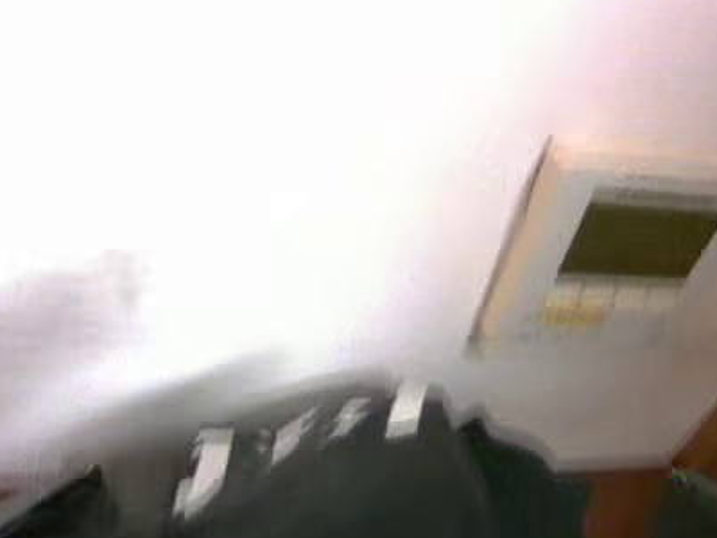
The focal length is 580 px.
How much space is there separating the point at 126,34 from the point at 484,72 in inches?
5.45

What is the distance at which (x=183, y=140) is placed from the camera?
242 millimetres

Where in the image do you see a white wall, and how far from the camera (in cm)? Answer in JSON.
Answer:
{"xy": [172, 126], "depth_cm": 23.8}

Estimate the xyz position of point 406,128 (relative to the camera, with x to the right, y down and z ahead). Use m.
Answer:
(0.021, -0.060, 0.251)

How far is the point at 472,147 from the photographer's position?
261mm

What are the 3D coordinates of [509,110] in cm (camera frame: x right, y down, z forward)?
(6.6, -6.9, 25.2)

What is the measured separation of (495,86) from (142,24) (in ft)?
0.457

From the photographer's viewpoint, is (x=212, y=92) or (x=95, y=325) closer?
(x=212, y=92)

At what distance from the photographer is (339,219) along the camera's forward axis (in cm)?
27.6

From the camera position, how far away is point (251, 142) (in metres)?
0.247

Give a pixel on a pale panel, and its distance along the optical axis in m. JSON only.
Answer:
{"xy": [619, 259], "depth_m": 0.300}

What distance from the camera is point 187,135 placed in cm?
24.1

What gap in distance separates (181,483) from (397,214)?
0.560 ft

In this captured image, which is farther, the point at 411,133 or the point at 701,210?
the point at 701,210

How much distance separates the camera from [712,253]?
310 millimetres

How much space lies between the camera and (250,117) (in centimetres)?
24.0

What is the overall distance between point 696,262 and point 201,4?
0.276m

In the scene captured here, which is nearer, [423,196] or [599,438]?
[423,196]

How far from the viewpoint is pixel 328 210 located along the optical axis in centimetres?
27.3
